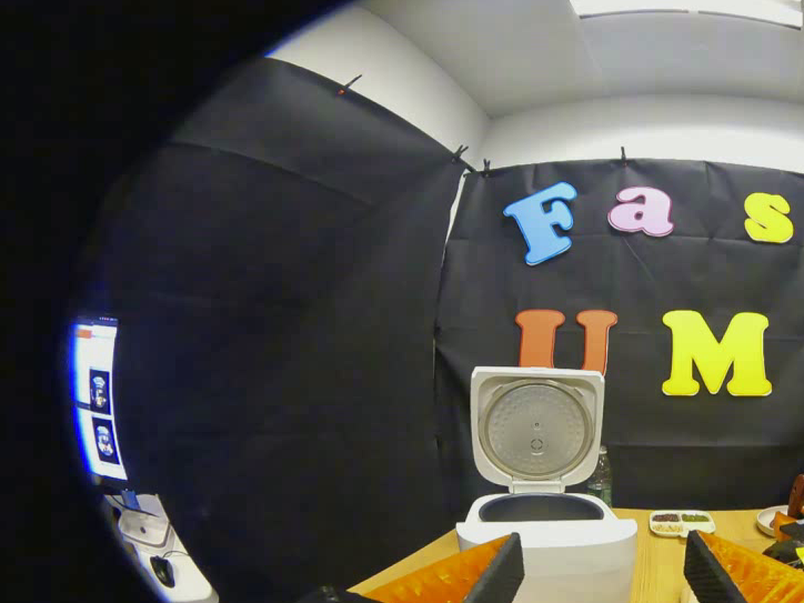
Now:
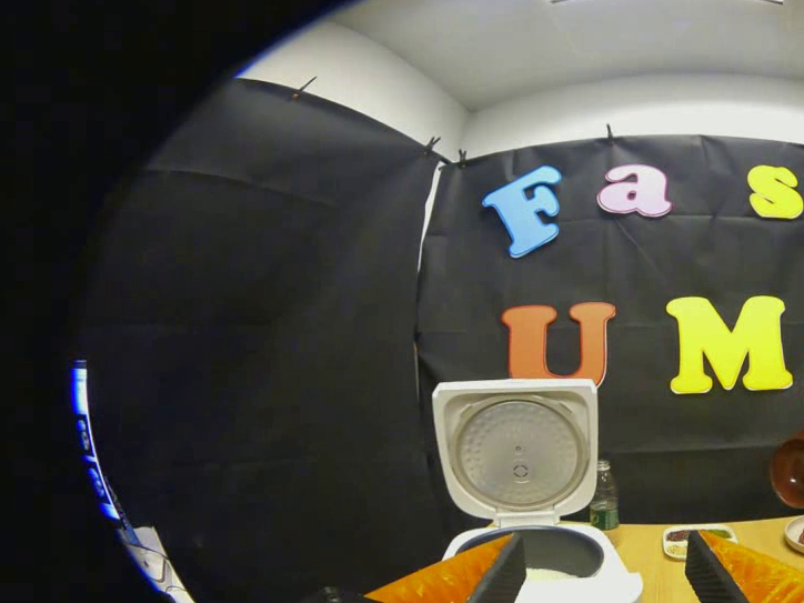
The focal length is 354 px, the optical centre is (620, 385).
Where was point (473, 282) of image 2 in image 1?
[491, 285]
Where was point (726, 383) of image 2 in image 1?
[712, 388]
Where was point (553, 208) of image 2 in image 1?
[567, 222]
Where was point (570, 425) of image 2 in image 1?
[581, 408]
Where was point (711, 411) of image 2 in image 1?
[696, 412]
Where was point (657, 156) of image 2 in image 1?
[664, 179]
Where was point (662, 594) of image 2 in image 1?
[649, 564]
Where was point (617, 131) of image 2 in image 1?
[630, 153]
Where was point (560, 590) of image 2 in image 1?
[574, 526]
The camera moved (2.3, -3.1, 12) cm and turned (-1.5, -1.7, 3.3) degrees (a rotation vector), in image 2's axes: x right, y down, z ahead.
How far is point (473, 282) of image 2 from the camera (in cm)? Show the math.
In image 1: (491, 285)
Lens distortion: too large to triangulate
Depth by eye ≈ 95.3 cm
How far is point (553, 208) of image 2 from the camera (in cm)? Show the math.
In image 1: (567, 222)
Lens distortion: too large to triangulate
Depth by eye ≈ 94.6 cm
